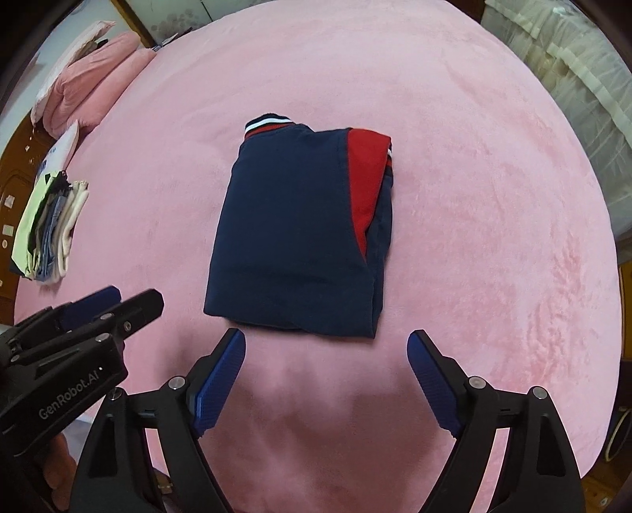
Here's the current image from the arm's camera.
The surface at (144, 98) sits 16.2 inches from the camera.
